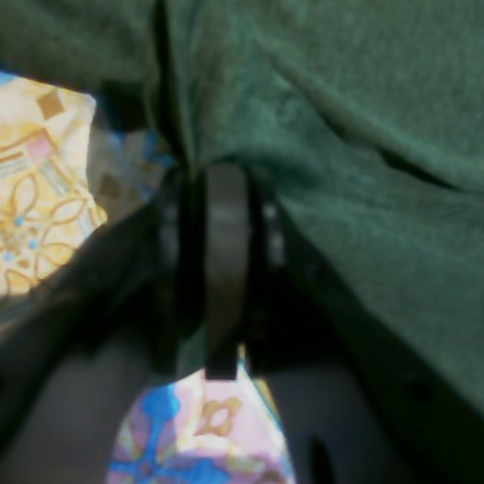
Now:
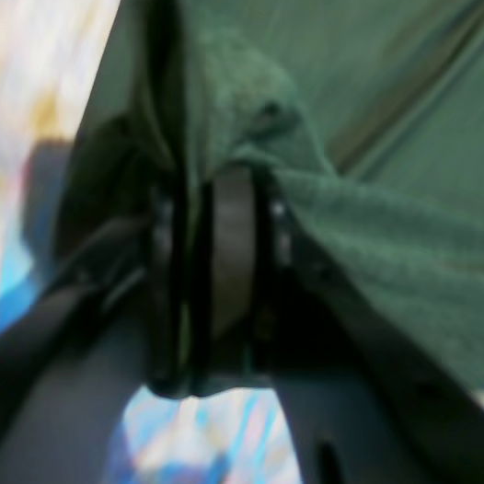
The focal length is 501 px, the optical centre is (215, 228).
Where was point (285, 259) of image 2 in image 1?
on the gripper
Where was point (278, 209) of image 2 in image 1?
on the gripper
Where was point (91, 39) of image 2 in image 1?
out of view
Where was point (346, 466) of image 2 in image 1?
on the gripper
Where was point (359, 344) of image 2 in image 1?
on the gripper
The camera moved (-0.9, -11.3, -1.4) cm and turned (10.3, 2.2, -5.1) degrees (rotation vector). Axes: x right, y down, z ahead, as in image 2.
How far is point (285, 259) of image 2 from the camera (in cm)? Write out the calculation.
In image 1: it moves with the camera, so can't triangulate
Depth ≈ 9.1 cm
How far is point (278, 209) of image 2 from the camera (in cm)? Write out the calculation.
In image 1: it moves with the camera, so can't triangulate
Depth ≈ 9.9 cm
